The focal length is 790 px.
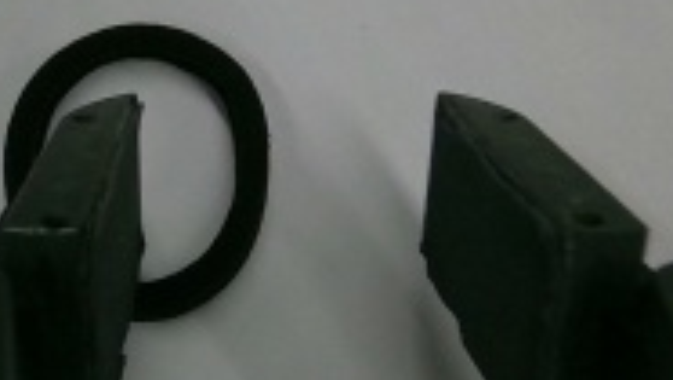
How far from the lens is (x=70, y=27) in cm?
13.2

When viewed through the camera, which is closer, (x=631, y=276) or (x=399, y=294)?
(x=631, y=276)

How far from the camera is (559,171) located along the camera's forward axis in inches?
3.05

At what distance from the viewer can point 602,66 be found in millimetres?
137

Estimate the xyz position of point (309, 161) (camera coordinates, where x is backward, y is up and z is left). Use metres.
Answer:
(-0.126, 0.005, 0.005)

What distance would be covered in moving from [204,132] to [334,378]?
0.043 metres

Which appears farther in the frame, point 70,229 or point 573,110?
point 573,110

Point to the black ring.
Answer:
(139, 171)

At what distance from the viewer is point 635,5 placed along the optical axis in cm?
14.2

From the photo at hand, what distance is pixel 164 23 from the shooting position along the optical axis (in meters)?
0.134

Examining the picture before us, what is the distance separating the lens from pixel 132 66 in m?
0.130

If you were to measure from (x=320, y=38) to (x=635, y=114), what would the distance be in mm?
52

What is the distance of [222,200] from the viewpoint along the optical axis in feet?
0.401

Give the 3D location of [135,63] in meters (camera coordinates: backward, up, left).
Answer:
(-0.130, 0.022, 0.034)

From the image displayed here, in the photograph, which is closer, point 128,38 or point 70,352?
point 70,352

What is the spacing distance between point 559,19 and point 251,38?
53 millimetres

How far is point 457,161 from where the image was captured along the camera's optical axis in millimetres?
87

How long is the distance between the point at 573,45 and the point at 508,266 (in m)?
0.073
